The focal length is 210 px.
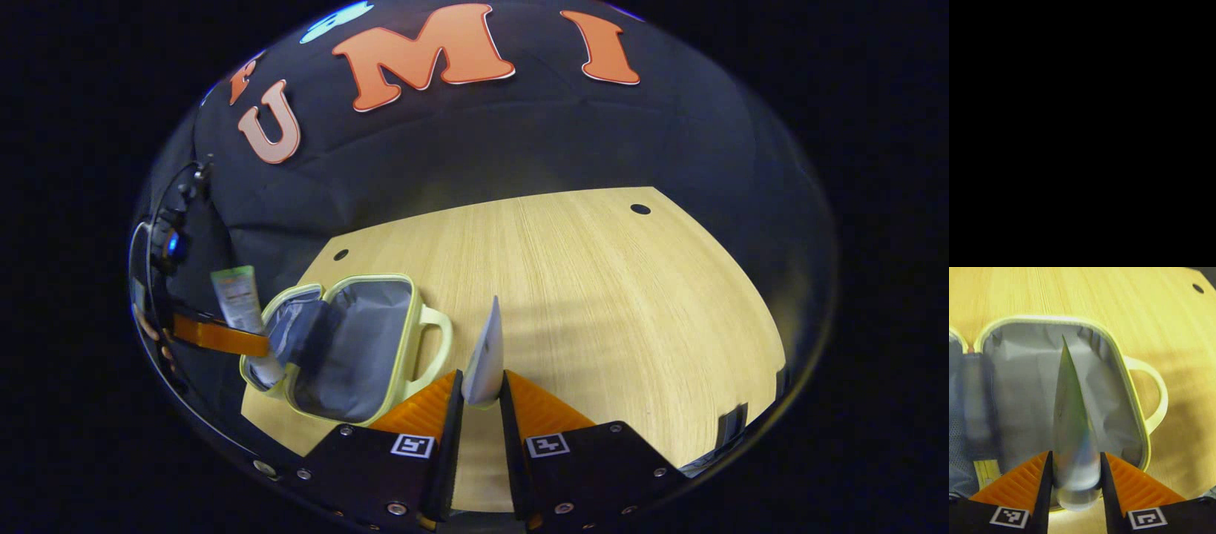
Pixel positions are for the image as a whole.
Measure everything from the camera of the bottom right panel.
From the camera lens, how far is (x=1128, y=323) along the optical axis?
45.2 cm

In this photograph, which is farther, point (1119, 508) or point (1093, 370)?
point (1093, 370)

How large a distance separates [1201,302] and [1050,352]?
600mm

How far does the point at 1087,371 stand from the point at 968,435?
0.228m

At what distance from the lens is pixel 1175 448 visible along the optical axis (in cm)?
38.3

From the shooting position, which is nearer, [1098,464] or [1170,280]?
[1098,464]

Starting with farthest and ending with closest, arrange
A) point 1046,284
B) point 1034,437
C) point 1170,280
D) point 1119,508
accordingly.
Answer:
point 1170,280 → point 1046,284 → point 1034,437 → point 1119,508

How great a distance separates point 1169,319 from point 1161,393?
0.862 feet

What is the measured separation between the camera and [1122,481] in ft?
0.375

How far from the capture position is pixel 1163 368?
1.456 feet

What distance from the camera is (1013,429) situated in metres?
0.315

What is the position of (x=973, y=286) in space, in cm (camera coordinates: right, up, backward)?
(-26.1, 29.1, -37.1)

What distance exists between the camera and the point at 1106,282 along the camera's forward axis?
18.67 inches

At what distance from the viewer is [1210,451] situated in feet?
1.331

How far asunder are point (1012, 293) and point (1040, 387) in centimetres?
26.2

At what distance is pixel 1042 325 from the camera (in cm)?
32.8

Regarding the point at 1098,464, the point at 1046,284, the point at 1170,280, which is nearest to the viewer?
the point at 1098,464

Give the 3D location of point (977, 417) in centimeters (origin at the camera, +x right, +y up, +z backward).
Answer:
(-13.7, -3.0, -25.1)

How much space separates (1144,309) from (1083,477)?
20.05 inches

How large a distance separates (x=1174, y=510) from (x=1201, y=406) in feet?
1.426

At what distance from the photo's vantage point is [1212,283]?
2.305 feet

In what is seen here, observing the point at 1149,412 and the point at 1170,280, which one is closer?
the point at 1149,412

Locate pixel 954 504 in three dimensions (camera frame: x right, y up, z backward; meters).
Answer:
(-0.056, -0.058, -0.072)
